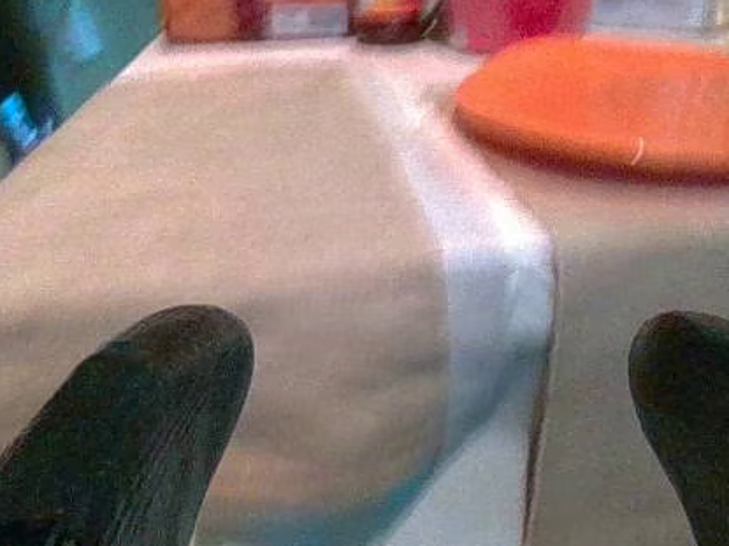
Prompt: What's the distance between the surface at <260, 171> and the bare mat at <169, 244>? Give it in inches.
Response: 3.1

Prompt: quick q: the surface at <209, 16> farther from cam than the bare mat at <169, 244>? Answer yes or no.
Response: yes

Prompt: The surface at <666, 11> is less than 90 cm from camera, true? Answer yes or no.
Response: yes

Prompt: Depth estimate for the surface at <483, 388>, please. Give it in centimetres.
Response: 24.9

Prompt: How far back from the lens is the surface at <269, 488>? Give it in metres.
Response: 0.248

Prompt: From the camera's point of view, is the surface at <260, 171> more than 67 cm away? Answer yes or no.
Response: no

